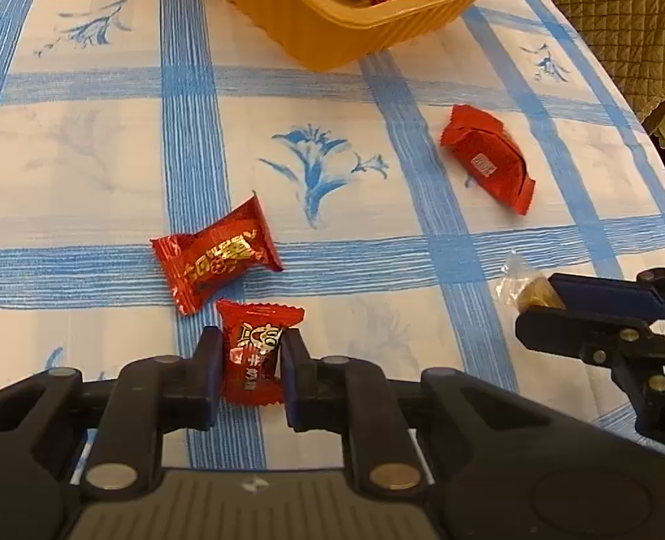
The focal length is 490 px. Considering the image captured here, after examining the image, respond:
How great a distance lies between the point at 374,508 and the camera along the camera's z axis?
0.058m

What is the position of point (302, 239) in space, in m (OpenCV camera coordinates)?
(-0.013, -0.014, 0.214)

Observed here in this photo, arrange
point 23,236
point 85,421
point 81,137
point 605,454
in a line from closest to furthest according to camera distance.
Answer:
1. point 605,454
2. point 85,421
3. point 23,236
4. point 81,137

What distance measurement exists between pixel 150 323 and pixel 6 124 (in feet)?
0.424

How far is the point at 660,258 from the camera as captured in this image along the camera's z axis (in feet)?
0.973

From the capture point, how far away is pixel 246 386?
0.146 meters

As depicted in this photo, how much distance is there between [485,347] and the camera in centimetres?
21.9

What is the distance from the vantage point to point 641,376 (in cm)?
13.3

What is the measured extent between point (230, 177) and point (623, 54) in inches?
33.21

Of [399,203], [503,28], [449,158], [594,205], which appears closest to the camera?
[399,203]

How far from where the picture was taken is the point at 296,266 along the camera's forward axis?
20.7 centimetres

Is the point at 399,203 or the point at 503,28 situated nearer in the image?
the point at 399,203

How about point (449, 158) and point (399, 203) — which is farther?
point (449, 158)

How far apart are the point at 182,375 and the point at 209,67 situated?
0.660 feet

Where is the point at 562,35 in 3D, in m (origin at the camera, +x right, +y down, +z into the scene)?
(0.239, -0.221, 0.402)

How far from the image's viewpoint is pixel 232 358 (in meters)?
0.144

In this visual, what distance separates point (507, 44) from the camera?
0.355 m

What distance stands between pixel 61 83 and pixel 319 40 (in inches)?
5.54

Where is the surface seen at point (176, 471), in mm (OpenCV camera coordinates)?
(-21, 29, 62)

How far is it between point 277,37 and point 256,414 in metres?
0.210

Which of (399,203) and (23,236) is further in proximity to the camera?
(399,203)

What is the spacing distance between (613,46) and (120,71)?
0.873 meters

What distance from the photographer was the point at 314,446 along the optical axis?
6.98 inches
